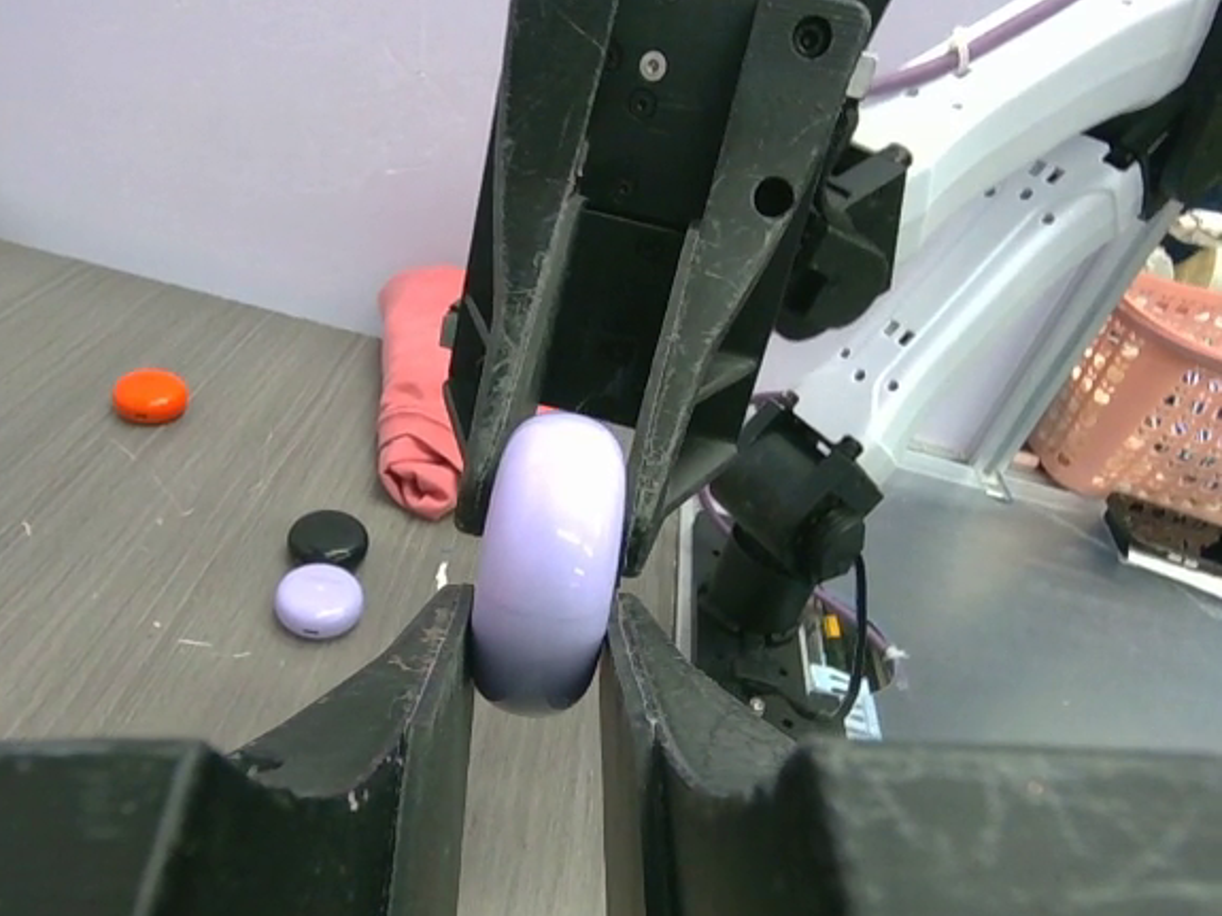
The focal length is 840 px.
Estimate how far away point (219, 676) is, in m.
0.438
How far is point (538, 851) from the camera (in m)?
0.399
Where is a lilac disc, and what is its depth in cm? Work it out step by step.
Position in the image: (557, 498)
Endpoints: (528, 712), (569, 415)
Span in the image = √((569 − 528)² + (712 − 415)²) = 300 px
Physical span ≈ 4.5 cm
Distance = focal length × physical span / span in the image = 840 × 4.5 / 300 = 12.6 cm
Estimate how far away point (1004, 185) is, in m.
0.428
